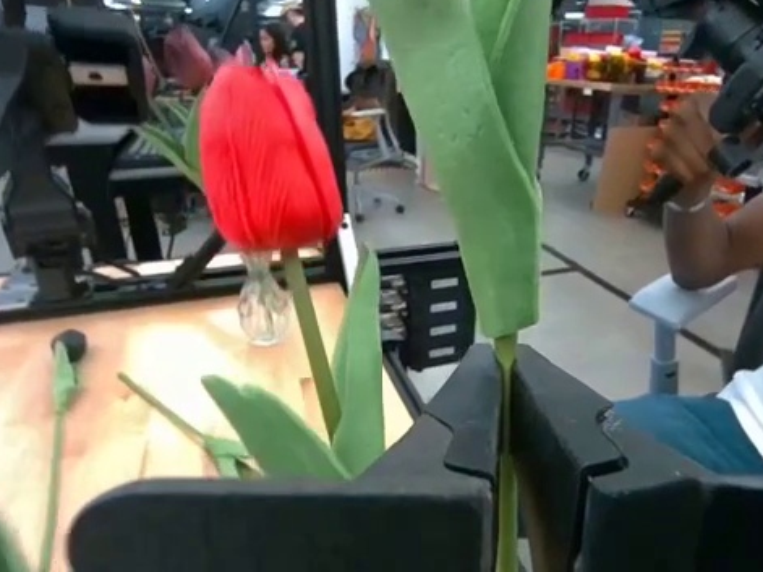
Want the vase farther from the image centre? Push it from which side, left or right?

right

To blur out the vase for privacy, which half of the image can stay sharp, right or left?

right

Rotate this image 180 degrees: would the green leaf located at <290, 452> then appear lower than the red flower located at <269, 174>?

no

